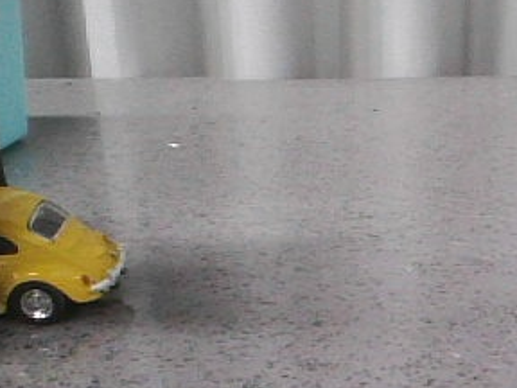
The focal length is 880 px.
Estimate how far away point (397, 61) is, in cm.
71.7
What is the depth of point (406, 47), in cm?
71.1
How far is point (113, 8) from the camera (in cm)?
71.0
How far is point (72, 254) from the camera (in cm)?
31.3
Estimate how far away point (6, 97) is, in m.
0.517
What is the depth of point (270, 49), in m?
0.717
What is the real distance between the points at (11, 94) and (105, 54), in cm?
21.3
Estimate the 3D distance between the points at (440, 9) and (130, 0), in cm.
25.2
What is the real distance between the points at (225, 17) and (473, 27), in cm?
22.0
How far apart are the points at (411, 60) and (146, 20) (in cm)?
22.3
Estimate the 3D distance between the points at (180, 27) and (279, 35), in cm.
10.8
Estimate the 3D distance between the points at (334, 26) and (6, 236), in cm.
53.3
